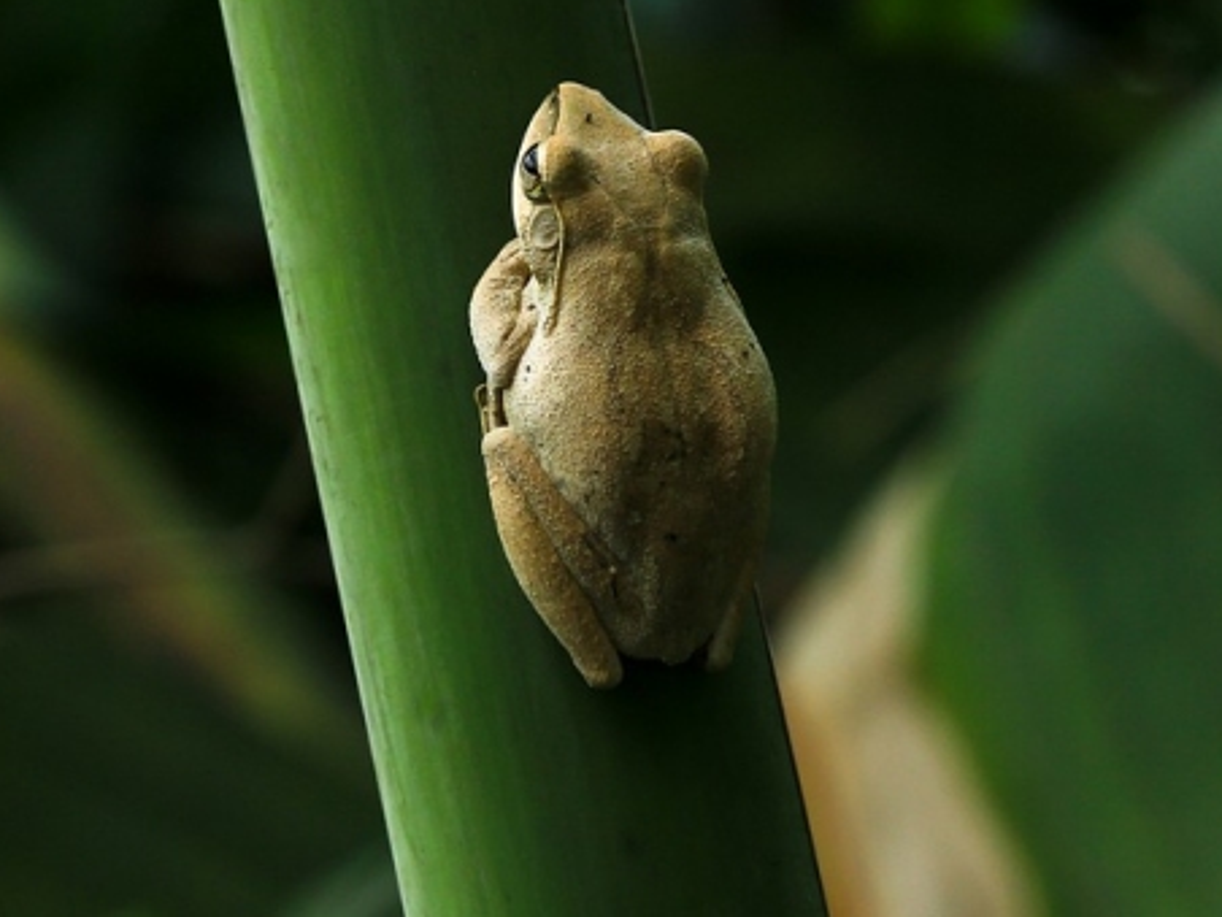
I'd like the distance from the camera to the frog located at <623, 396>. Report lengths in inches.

9.7 inches

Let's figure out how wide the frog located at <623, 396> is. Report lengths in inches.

1.0 inches

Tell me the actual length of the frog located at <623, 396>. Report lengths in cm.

4.8 centimeters

